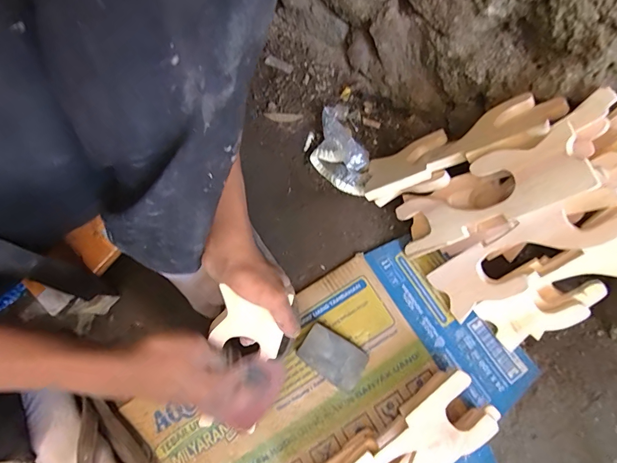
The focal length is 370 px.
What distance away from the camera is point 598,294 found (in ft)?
1.48

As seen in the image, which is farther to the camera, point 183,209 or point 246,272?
point 246,272

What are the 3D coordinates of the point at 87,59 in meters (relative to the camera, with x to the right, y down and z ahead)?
(-0.087, -0.067, 0.146)

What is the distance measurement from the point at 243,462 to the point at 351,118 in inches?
19.78

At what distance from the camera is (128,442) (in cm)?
45.6

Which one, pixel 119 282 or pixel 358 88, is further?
pixel 358 88

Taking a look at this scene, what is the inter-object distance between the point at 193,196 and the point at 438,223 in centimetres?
32.4

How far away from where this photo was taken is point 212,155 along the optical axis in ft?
0.76

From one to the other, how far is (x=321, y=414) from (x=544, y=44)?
19.89 inches

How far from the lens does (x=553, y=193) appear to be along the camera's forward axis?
14.61 inches

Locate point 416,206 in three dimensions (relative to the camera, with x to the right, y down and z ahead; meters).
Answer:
(0.143, -0.033, 0.495)

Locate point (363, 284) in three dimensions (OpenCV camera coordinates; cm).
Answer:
(7.3, 7.1, 50.3)

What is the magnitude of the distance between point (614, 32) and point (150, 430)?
68.5cm

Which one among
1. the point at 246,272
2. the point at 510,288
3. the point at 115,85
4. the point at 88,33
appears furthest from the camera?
the point at 510,288

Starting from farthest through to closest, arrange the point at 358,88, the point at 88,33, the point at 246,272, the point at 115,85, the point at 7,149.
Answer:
the point at 358,88 → the point at 246,272 → the point at 7,149 → the point at 115,85 → the point at 88,33

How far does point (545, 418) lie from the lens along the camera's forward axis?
468mm

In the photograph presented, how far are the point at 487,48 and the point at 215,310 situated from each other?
1.563ft

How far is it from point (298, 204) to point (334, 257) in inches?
3.77

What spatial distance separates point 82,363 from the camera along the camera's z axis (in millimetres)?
294

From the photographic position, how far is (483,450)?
445 millimetres

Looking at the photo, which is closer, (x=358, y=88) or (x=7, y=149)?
(x=7, y=149)

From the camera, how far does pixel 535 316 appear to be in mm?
458

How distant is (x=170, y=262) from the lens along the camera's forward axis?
358 millimetres
